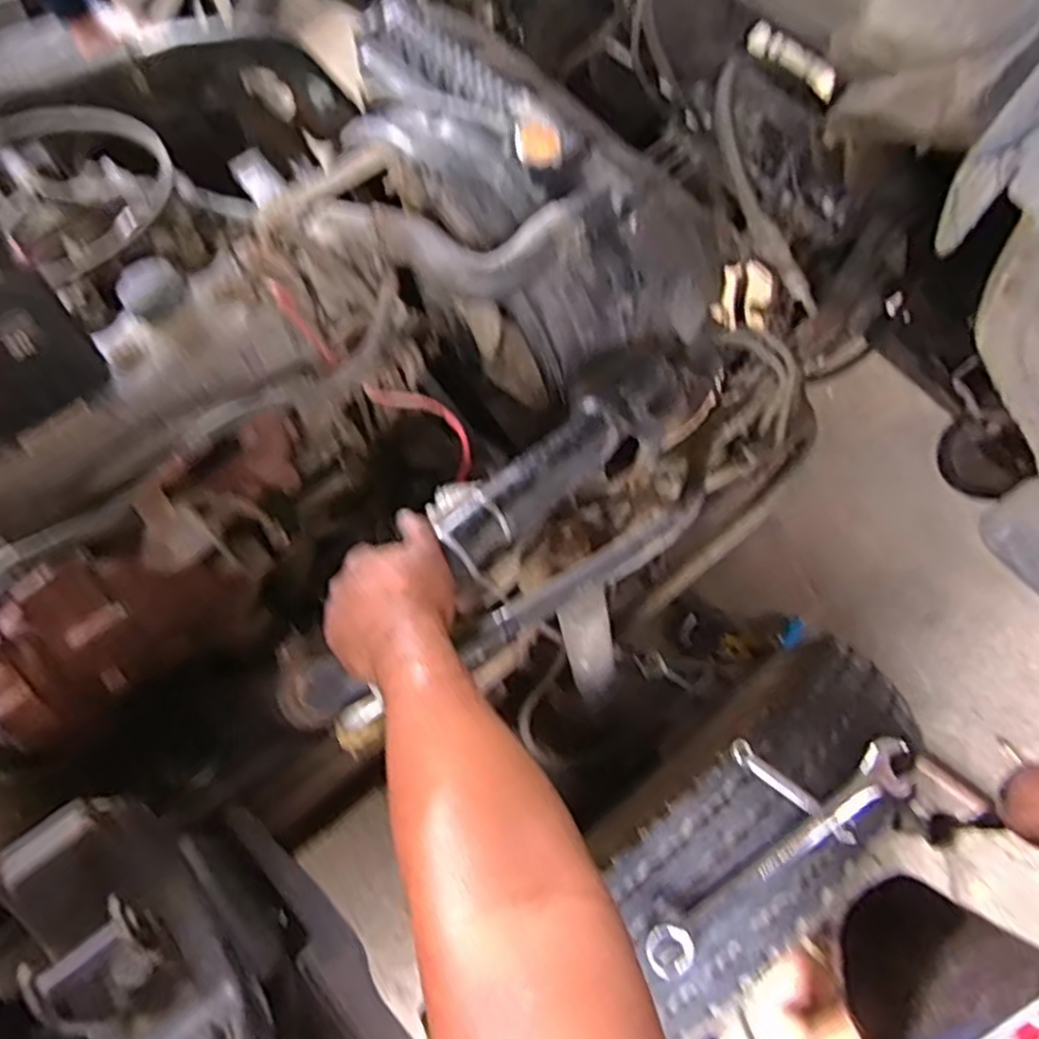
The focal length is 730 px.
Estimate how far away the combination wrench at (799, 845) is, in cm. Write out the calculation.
Opposite edges: (654, 972), (911, 755)
True span across the view ≈ 29.5 cm
Span in pixels = √((911 - 654)² + (972 - 755)²) = 336 px
Depth = focal length × true span / span in pixels = 730 × 29.5 / 336 = 64.1 cm
